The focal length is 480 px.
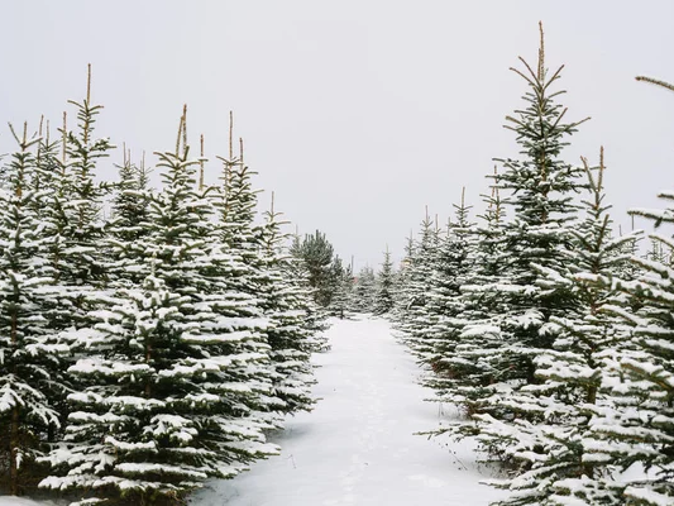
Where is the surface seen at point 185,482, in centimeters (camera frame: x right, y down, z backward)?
(-227, 344, -733)

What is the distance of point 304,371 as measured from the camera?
44.4 feet

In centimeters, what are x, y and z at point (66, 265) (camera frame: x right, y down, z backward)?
(-520, 23, -950)

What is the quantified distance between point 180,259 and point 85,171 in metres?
4.71

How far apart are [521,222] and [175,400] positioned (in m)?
6.61

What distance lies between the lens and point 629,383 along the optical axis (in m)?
4.10

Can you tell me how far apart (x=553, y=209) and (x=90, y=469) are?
30.0 feet

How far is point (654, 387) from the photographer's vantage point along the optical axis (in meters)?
3.98

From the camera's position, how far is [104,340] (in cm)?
762

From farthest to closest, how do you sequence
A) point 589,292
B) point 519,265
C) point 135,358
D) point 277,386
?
1. point 277,386
2. point 519,265
3. point 135,358
4. point 589,292

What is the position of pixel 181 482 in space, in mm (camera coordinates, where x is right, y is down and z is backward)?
(-2317, 3426, -7303)

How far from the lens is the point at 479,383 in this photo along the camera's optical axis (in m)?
11.3

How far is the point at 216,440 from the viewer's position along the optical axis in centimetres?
825

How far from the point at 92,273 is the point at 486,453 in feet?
31.5

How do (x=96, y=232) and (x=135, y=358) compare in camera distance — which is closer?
(x=135, y=358)

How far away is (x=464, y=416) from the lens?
14373 millimetres

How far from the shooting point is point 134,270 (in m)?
7.80

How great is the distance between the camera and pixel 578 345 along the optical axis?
23.4ft

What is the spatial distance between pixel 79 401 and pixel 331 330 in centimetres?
2850

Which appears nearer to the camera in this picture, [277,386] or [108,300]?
[108,300]

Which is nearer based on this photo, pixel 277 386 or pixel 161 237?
pixel 161 237

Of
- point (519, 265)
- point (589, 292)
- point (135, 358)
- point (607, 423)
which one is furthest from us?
point (519, 265)

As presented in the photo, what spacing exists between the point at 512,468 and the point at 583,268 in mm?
5007
